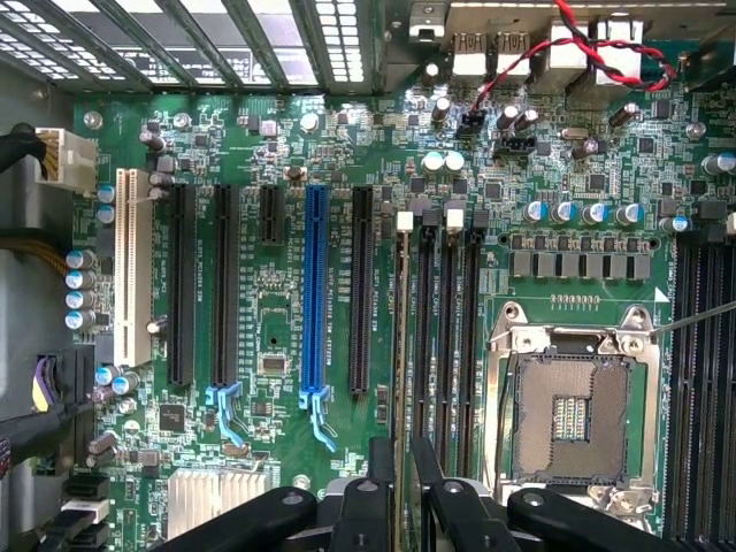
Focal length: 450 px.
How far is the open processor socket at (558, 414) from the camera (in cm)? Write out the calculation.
Physical span ~ 7.7 cm
Edges: (486, 413), (656, 417)
Span in the image = sqrt((656 - 486)**2 + (417 - 413)**2) = 170 px
Distance from the camera = focal length * physical span / span in the image = 450 * 7.7 / 170 = 20.4 cm
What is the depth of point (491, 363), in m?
0.20
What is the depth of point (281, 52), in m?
0.19
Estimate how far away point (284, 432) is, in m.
0.21
